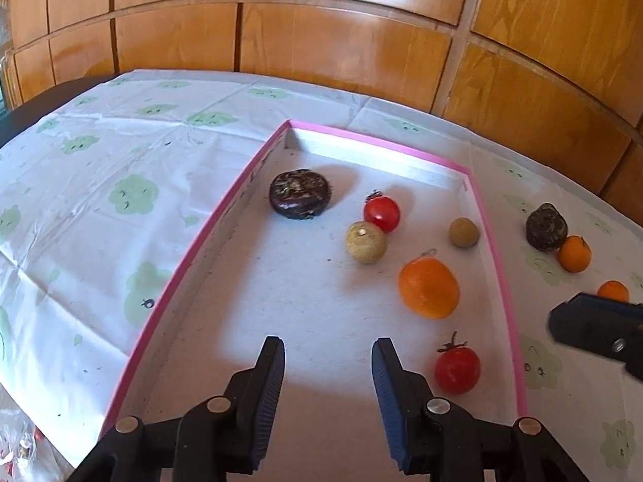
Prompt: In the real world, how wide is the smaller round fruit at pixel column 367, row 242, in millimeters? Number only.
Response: 27

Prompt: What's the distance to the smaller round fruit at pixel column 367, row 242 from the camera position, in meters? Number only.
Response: 0.197

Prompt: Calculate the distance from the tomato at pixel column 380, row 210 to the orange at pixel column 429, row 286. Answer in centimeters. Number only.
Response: 7.3

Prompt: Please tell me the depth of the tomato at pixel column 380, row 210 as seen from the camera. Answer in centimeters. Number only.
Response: 22.0

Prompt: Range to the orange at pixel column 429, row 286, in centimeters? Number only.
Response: 17.1

